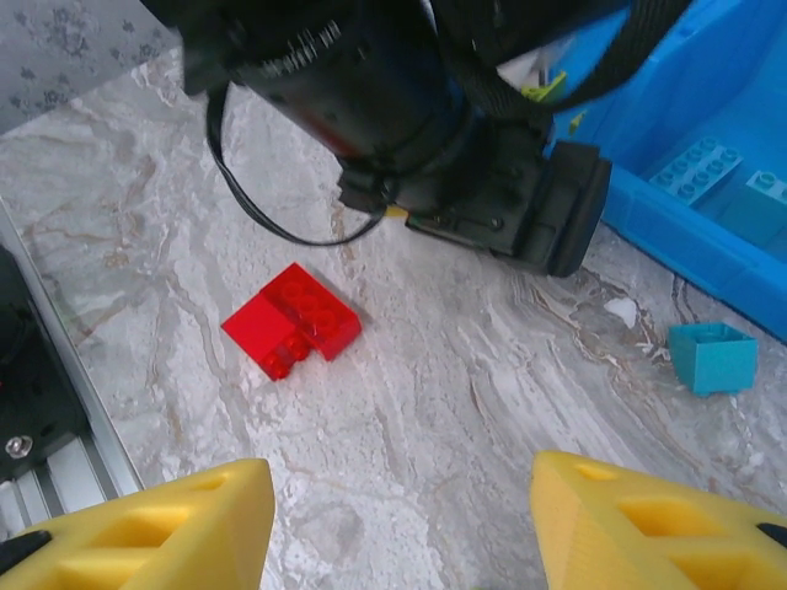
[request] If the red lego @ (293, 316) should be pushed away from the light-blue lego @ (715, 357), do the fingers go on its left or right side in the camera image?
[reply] right
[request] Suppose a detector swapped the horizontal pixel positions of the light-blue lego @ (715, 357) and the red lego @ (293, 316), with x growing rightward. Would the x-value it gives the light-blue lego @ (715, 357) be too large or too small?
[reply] too small
